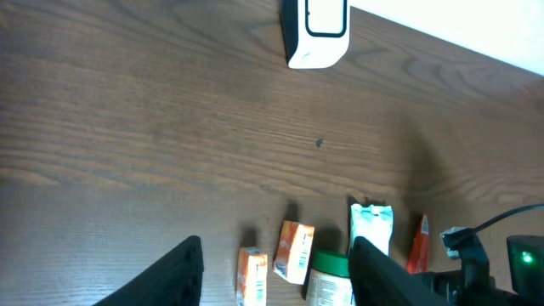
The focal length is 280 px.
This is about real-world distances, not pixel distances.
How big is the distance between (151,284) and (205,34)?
0.396 meters

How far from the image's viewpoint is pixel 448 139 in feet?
1.894

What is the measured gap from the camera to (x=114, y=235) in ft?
1.065

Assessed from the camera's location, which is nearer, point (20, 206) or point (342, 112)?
point (20, 206)

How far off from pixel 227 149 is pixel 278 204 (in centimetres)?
11.1

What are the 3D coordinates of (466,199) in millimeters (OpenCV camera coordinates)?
(405, 97, 577)

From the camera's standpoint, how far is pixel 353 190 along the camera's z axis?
0.467m

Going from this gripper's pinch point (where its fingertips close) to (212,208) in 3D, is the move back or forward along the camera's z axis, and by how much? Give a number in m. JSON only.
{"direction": "forward", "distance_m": 0.277}

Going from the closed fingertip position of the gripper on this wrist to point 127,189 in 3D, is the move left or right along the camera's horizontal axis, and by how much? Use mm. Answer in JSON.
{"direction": "left", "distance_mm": 177}

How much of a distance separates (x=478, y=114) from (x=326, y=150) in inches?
16.83

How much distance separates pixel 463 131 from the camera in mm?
601

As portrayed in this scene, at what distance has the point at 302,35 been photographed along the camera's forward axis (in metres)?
0.384

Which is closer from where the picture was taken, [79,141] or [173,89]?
[79,141]

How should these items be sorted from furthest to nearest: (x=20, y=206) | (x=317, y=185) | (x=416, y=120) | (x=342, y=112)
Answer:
(x=416, y=120) → (x=342, y=112) → (x=317, y=185) → (x=20, y=206)

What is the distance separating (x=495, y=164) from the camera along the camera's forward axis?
631 mm

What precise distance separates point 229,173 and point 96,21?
0.256 metres

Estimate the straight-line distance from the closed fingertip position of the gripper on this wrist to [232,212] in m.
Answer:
0.297

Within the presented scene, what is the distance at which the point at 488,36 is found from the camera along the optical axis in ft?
1.917

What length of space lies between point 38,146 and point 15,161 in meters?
0.026

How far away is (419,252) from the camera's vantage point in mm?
491

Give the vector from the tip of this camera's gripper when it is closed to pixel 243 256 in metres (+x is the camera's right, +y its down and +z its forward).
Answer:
(-0.039, 0.100, 0.262)

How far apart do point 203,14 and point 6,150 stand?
292mm

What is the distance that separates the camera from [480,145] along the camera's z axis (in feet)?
2.027

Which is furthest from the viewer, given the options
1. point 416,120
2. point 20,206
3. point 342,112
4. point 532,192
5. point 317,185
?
point 532,192

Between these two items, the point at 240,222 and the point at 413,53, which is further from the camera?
the point at 413,53

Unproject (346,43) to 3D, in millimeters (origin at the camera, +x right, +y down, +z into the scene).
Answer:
(109, -166, 416)

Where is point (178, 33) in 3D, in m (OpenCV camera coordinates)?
(-0.132, -0.166, 0.382)
